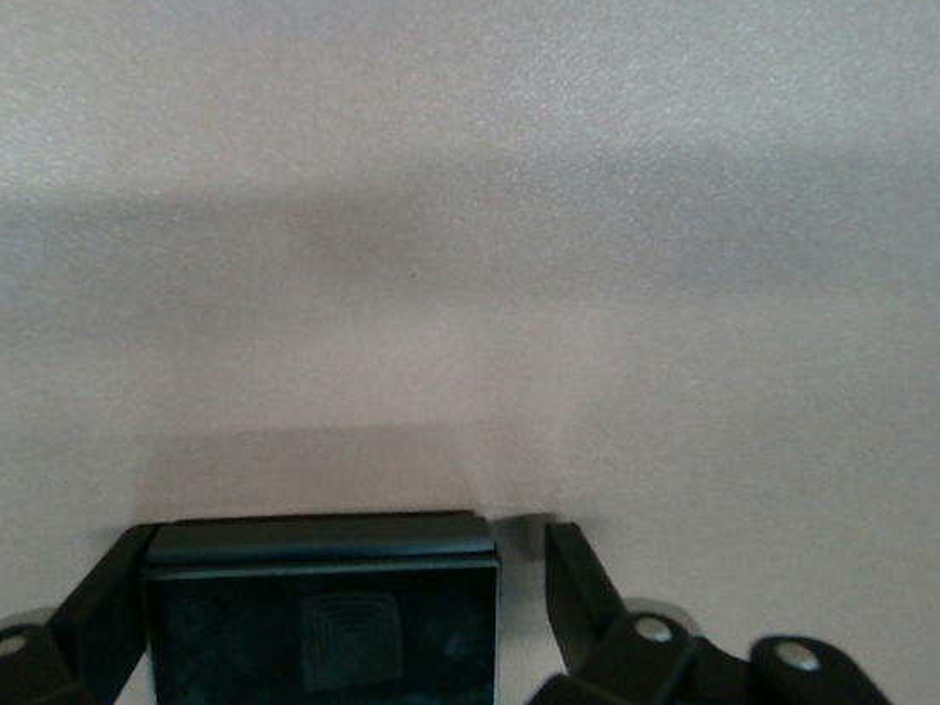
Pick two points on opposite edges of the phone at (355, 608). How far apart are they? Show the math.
Real span ≈ 7.0 cm
Edge pixels: (143, 608), (498, 608)
Span in the image = 498 - 143 = 355 px
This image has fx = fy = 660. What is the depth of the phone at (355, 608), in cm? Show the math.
Distance from the camera = focal length * real span / span in the image = 660 * 7.0 / 355 = 13.0 cm
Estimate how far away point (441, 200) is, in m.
0.13
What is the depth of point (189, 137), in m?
0.13
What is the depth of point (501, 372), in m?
0.14
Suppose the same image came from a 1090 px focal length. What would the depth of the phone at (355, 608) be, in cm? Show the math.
Distance from the camera = focal length * real span / span in the image = 1090 * 7.0 / 355 = 21.5 cm
